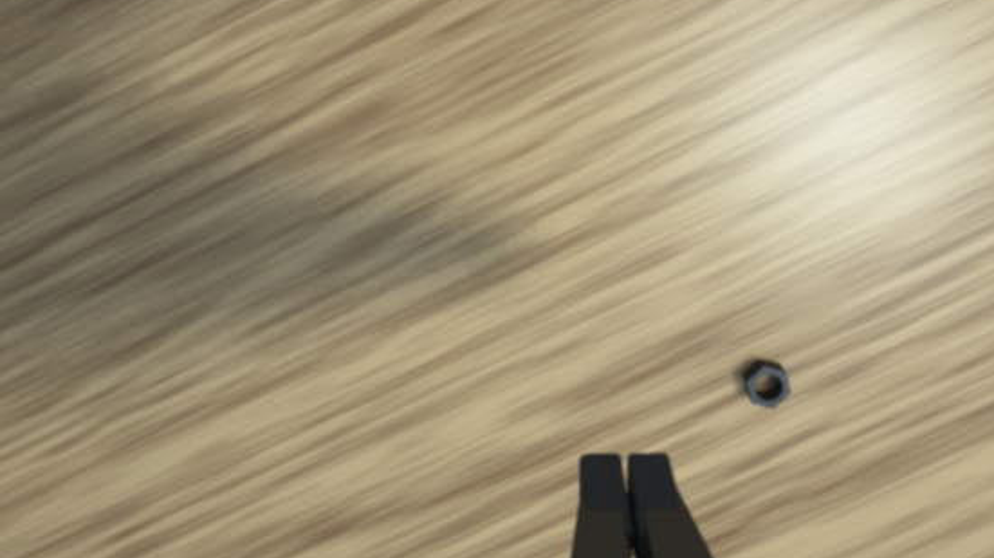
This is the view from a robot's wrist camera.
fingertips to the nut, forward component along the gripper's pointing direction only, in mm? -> That'd be 106 mm.
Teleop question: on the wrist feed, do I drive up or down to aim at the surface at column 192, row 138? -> Shift up, then it points at the surface at column 192, row 138.
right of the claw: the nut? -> yes
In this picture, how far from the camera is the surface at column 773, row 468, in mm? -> Approximately 239 mm.
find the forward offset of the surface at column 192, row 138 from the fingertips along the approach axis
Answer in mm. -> 112 mm ahead.
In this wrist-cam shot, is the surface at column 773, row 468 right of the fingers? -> yes
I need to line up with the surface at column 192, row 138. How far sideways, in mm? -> From here, 121 mm to the left.
